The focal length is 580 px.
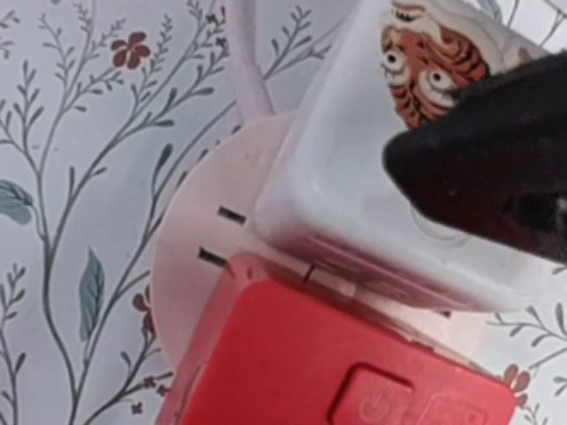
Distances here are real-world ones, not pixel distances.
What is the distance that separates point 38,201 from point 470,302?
140 mm

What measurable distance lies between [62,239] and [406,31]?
0.435 feet

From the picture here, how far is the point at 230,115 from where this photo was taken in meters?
0.20

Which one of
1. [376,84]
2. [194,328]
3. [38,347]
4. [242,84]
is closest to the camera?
[376,84]

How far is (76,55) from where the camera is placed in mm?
191

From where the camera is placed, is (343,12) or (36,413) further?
(343,12)

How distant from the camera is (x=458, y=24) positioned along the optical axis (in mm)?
97

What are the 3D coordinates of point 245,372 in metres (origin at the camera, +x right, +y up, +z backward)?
(-0.006, -0.027, -0.096)

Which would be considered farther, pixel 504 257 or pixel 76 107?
pixel 76 107

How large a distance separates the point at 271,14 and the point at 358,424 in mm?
156

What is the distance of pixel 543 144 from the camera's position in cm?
4.9

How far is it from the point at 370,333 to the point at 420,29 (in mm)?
53

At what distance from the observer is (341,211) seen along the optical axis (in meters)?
0.10

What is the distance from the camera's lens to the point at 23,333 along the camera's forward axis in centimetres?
17.4

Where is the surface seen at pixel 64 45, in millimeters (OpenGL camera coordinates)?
(-77, 59, -191)

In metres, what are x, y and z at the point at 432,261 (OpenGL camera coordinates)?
(0.026, -0.008, -0.099)

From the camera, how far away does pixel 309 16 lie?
20.9 centimetres

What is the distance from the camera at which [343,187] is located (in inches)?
3.76

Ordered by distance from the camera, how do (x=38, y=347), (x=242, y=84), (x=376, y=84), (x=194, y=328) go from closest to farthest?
1. (x=376, y=84)
2. (x=194, y=328)
3. (x=38, y=347)
4. (x=242, y=84)

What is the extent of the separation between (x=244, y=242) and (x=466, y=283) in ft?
0.23

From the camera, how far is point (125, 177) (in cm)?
18.8

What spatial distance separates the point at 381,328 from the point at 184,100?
123 millimetres

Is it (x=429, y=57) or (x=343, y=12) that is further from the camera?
(x=343, y=12)
